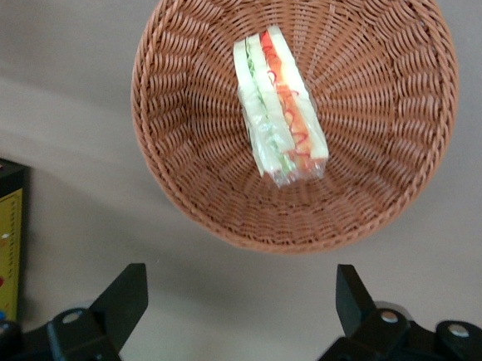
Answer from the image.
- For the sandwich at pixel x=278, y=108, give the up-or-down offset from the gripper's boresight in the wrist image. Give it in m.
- 0.082 metres up
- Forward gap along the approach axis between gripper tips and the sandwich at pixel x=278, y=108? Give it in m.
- 0.100 metres
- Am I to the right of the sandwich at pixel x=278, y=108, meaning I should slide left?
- no
